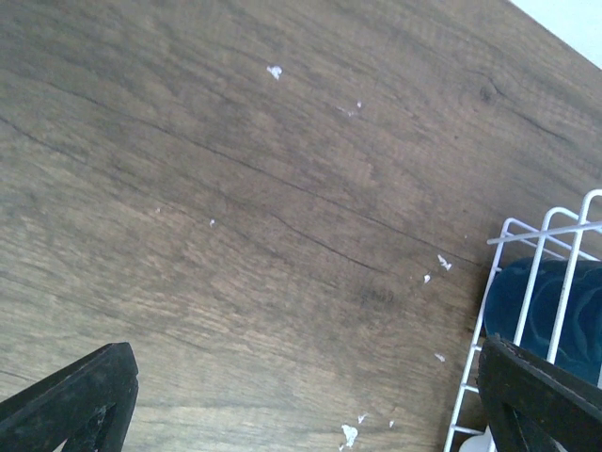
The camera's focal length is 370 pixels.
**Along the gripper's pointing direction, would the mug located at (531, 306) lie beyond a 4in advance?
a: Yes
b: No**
a: Yes

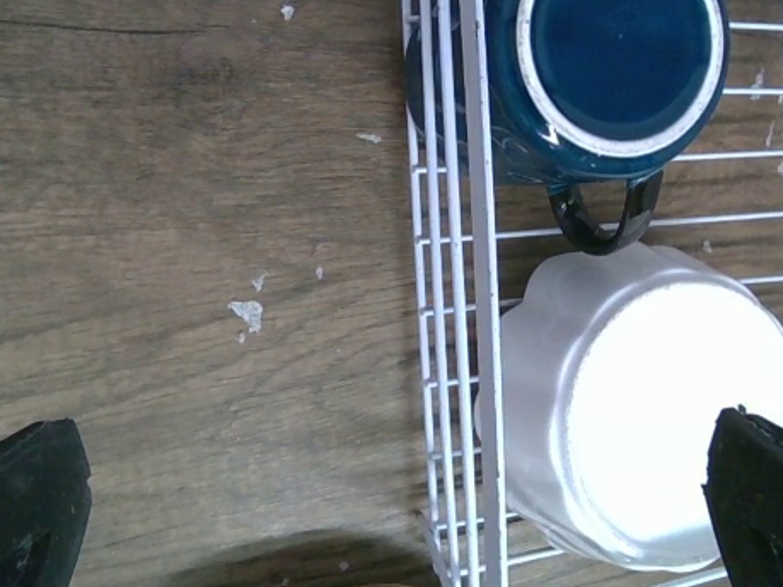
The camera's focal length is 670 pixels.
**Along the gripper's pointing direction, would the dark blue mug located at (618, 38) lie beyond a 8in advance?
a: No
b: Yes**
a: No

